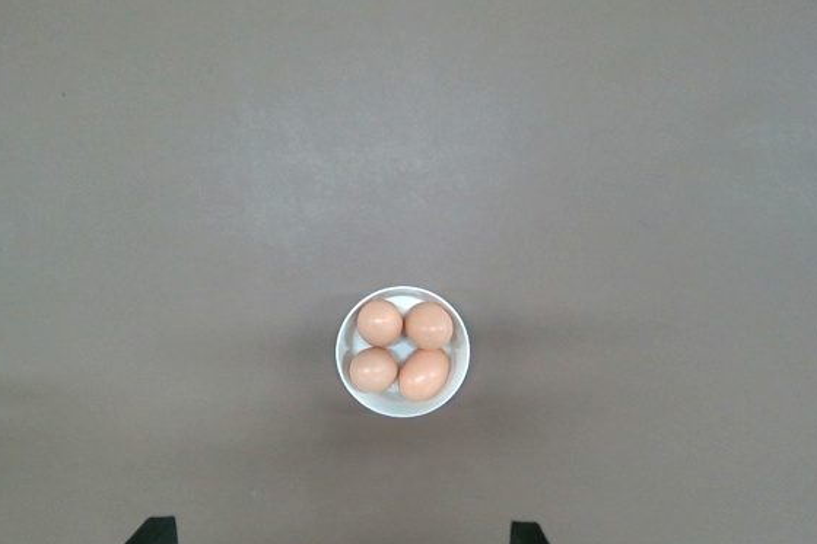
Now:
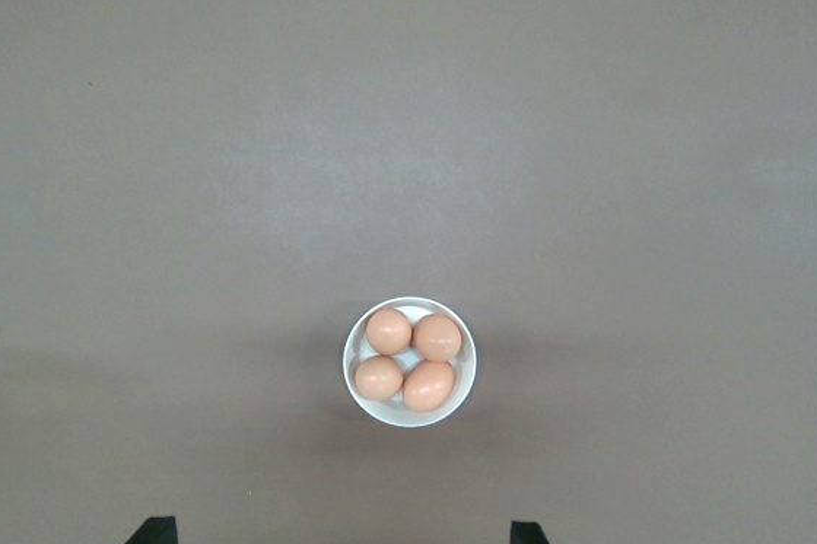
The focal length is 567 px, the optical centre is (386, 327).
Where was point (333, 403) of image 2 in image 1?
[329, 397]
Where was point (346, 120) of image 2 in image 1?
[323, 113]
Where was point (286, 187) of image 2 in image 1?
[267, 185]
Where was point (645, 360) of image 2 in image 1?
[641, 335]
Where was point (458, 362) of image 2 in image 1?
[452, 349]
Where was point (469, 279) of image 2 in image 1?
[457, 265]
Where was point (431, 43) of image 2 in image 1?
[402, 28]
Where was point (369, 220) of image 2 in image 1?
[353, 213]
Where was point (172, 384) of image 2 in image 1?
[168, 390]
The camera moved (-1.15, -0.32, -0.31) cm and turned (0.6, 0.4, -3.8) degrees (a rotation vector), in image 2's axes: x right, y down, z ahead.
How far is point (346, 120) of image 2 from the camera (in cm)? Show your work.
In image 1: (323, 113)
Lens distortion: small
With the camera's turn undone = (323, 113) rotated by (-0.6, -0.4, 3.8) degrees = (333, 116)
Parallax in x = 333 - 346 = -13 px
Pixels from centre = 333 - 386 = -53 px
Depth = (focal length * move right - pixels from centre * move ahead) / parallax = (567 * (-1.15) - (-53) * (-0.31)) / (-13) = (-652.05 - 16.43) / (-13) = -668.48 / (-13) = 51.4 cm
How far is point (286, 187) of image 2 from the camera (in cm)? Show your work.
In image 1: (267, 185)
Lens distortion: small
With the camera's turn undone = (267, 185) rotated by (-0.6, -0.4, 3.8) degrees = (273, 183)
Parallax in x = 273 - 286 = -13 px
Pixels from centre = 273 - 386 = -113 px
Depth = (focal length * move right - pixels from centre * move ahead) / parallax = (567 * (-1.15) - (-113) * (-0.31)) / (-13) = (-652.05 - 35.03) / (-13) = -687.08 / (-13) = 52.9 cm
